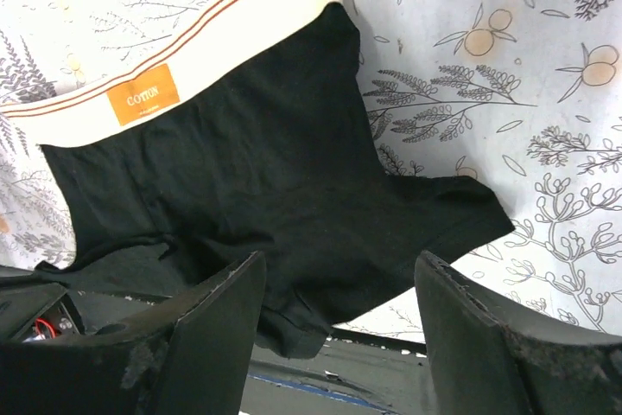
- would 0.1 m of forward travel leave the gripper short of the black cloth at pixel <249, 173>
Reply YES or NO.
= NO
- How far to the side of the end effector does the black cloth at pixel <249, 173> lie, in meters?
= 0.054 left
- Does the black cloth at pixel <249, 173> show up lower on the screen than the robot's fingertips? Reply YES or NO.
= NO
